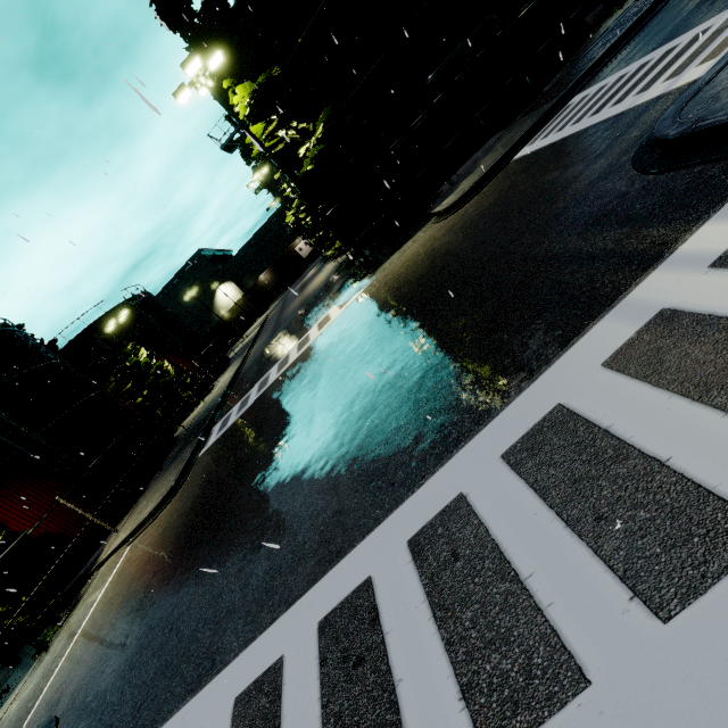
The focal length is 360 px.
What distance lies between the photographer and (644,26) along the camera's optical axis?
12016mm

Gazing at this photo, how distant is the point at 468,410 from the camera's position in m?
4.86

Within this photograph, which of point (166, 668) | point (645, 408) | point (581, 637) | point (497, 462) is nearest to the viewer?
point (581, 637)

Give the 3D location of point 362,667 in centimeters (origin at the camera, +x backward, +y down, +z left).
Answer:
(-337, 281, 2)

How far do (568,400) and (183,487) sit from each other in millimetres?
14931

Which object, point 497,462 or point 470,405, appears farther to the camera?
point 470,405

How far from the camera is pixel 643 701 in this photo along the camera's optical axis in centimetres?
200

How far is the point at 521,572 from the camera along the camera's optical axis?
9.61 ft

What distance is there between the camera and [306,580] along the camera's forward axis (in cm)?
484

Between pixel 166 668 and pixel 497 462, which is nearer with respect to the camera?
pixel 497 462

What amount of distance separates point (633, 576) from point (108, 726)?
8.27 meters

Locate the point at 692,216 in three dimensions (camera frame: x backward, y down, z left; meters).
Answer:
(-4.31, -1.74, -3.88)

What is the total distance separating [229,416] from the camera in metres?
18.3

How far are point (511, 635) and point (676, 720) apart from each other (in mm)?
972

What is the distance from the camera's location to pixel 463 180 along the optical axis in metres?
15.0

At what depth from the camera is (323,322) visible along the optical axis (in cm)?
1733

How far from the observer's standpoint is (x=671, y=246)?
13.8ft

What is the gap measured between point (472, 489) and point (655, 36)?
1431 cm

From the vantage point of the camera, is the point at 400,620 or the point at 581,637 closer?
the point at 581,637

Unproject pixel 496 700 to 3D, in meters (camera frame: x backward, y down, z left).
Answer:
(-2.47, 2.28, -0.90)

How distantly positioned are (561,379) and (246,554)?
6.02 meters

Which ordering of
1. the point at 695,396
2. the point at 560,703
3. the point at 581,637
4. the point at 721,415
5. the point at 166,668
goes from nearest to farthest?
1. the point at 560,703
2. the point at 581,637
3. the point at 721,415
4. the point at 695,396
5. the point at 166,668

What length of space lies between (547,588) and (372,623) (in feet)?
5.96
